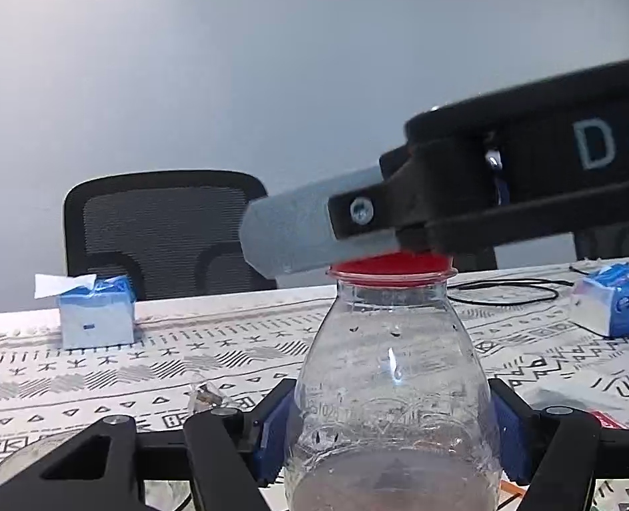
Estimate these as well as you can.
Looking at point [171, 319] and point [56, 117], the one further back is point [56, 117].
From where the picture was taken, point [45, 256] is about one thousand four hundred sixty-two millimetres away.
Point [436, 477] and point [378, 429] are seventeen millimetres apart.
The camera sees point [378, 429] at a depth of one hundred five millimetres.
